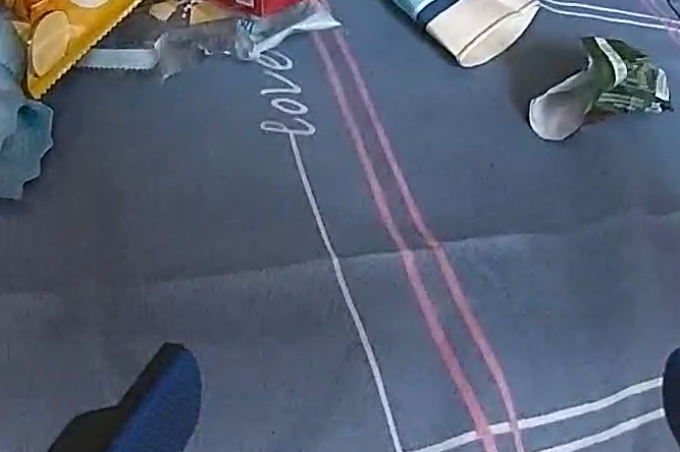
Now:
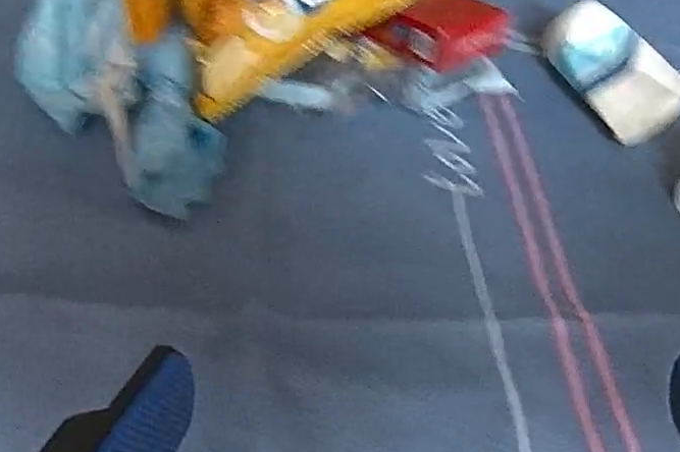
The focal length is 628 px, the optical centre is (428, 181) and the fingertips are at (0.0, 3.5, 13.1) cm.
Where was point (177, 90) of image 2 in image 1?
[6, 73]
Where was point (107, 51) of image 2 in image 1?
out of view
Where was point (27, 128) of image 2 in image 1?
out of view
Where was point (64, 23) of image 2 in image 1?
out of view
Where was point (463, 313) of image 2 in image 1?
[306, 256]
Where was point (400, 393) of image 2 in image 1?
[246, 346]
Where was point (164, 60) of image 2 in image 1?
out of view
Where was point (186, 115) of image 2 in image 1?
[15, 96]
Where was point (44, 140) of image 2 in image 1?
out of view
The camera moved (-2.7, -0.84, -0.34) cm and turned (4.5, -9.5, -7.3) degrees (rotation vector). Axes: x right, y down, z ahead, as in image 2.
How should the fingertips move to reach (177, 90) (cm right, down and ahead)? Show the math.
In image 1: (6, 73)
Lens distortion: too large to triangulate
Depth by eye: about 26.1 cm
Right of the camera: about -11.1 cm
Down from the camera: about -4.1 cm
Offset = (right, down, depth) - fingertips = (-11.1, -4.1, 26.1) - (0.0, 3.5, 13.1) = (-11.1, -7.6, 13.0) cm
Between the fingers? no
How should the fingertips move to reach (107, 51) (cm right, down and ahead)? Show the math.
In image 1: out of view, so can't triangulate
Depth by eye: about 25.3 cm
Right of the camera: about -14.5 cm
Down from the camera: about -5.9 cm
Offset = (right, down, depth) - fingertips = (-14.5, -5.9, 25.3) - (0.0, 3.5, 13.1) = (-14.5, -9.4, 12.2) cm
Between the fingers? no
